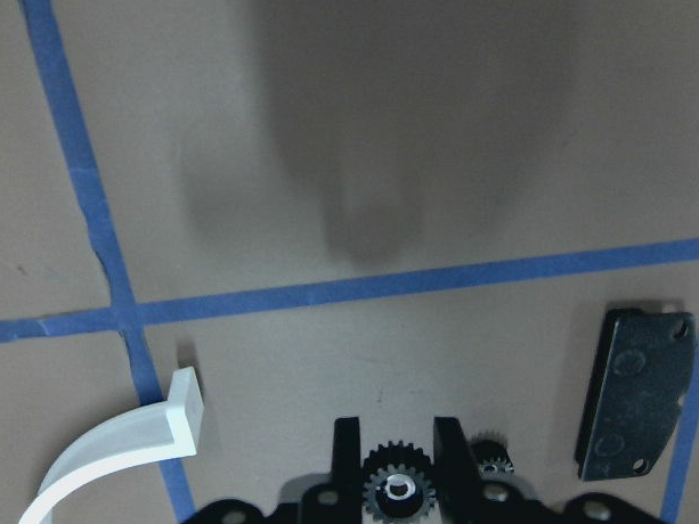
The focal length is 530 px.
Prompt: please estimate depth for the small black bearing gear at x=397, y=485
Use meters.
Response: roughly 0.155 m

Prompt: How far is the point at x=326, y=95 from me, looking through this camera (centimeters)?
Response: roughly 18.0 cm

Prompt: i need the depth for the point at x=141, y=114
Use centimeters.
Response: roughly 17.8 cm

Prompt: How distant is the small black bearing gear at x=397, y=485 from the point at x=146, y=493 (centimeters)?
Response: roughly 14.5 cm

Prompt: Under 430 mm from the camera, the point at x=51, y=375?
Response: yep

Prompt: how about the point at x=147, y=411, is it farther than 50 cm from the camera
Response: nope

